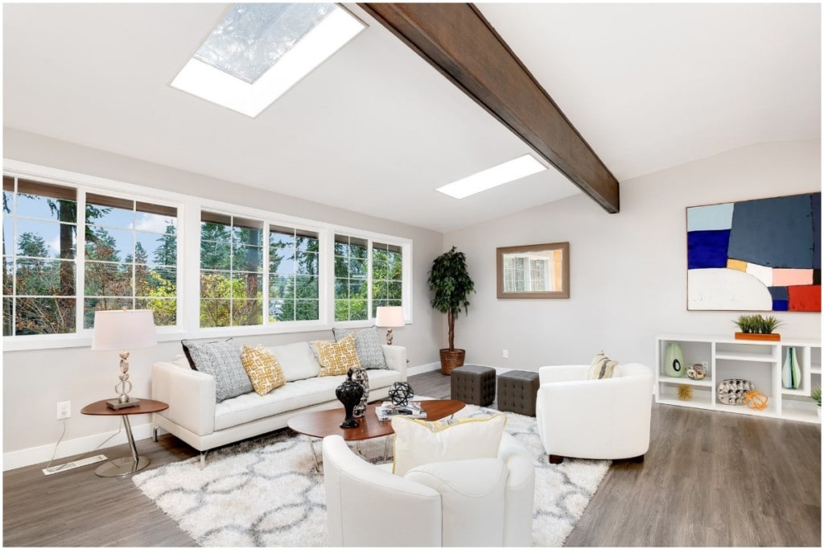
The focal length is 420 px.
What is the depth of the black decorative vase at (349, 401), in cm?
286.5
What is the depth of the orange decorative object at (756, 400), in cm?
456.2
